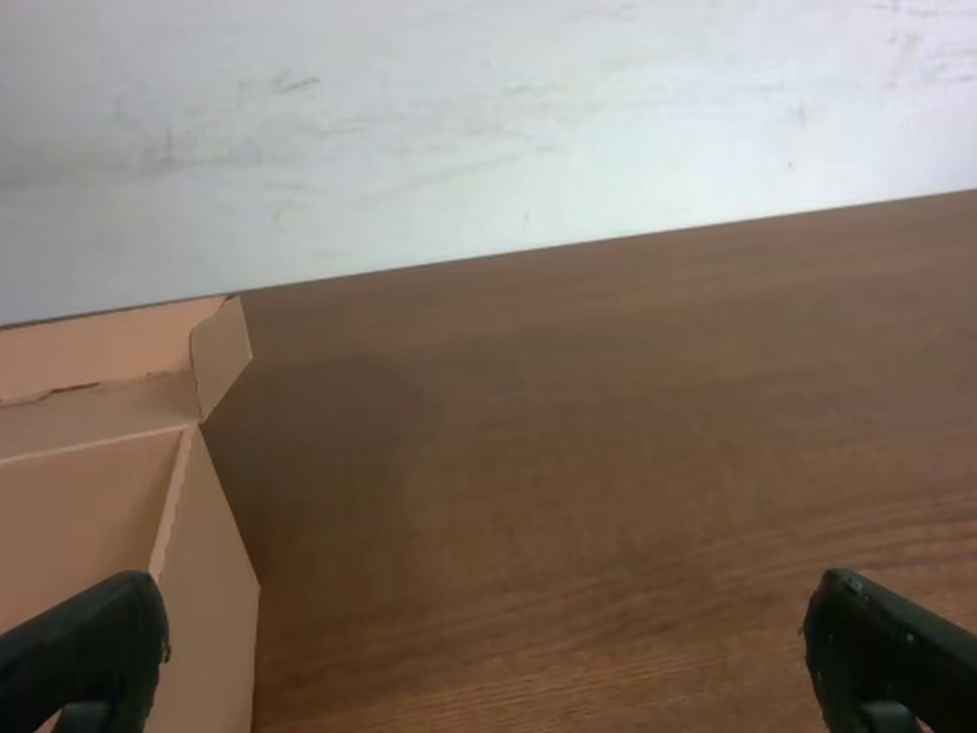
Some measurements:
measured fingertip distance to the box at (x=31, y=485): 9.4 in
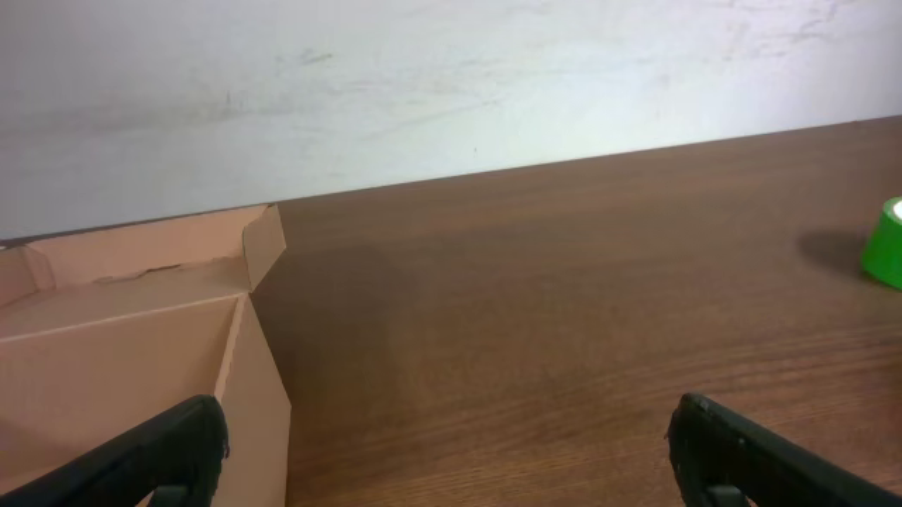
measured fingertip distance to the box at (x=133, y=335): 9.6 in
